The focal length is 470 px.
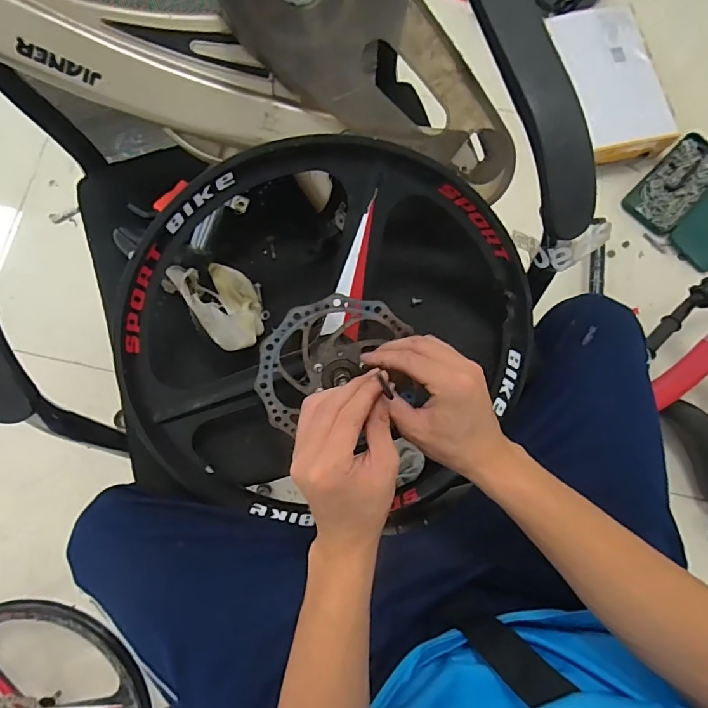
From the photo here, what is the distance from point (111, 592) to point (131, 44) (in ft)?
1.701

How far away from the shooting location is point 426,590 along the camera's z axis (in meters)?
0.454

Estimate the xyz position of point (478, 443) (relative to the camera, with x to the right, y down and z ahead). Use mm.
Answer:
(96, 69, 365)

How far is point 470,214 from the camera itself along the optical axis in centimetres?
45.7

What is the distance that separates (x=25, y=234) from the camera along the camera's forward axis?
3.567ft

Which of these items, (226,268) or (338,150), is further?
(226,268)

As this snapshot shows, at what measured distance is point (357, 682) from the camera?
32.7 cm

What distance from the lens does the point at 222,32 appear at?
43.8cm

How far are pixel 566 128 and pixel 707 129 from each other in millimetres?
1125

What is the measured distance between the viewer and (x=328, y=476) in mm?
319

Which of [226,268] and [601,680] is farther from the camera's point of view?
[226,268]

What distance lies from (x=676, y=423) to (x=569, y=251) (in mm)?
683

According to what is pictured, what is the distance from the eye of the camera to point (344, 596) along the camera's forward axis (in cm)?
33.8

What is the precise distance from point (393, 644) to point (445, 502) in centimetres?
19.0

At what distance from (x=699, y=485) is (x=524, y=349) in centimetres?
70.7

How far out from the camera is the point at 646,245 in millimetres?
1045

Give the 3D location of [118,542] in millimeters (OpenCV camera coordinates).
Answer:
(-240, 192, 481)

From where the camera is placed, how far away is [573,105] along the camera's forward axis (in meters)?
0.380

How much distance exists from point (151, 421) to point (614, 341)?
509mm

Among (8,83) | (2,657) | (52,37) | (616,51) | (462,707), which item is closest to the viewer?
(462,707)

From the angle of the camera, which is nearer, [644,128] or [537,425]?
[537,425]

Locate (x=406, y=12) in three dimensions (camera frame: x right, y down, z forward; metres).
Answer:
(0.048, -0.313, 0.432)

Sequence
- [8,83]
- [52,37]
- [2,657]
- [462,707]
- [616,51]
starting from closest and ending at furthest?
[462,707] → [52,37] → [8,83] → [2,657] → [616,51]
